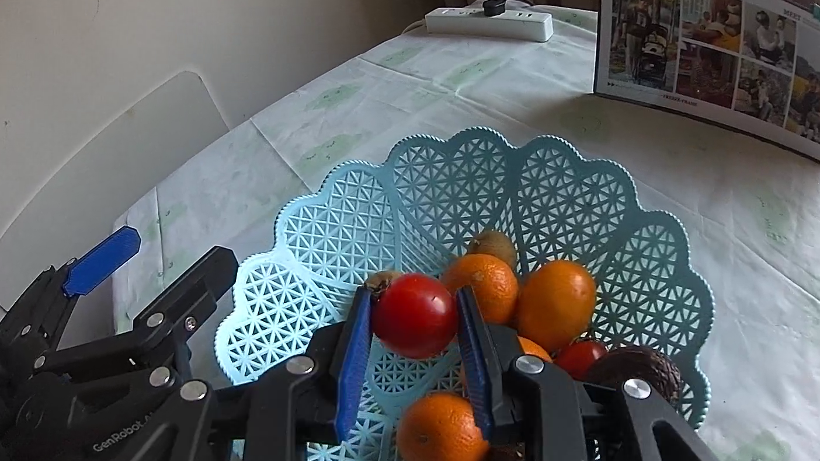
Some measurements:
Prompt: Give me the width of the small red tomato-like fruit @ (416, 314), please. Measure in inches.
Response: 1.1

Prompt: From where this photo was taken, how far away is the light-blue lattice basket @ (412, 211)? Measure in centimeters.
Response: 21.9

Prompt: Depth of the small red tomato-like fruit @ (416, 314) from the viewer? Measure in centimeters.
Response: 11.0

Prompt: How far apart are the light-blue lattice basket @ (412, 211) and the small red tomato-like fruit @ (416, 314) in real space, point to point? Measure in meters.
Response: 0.113

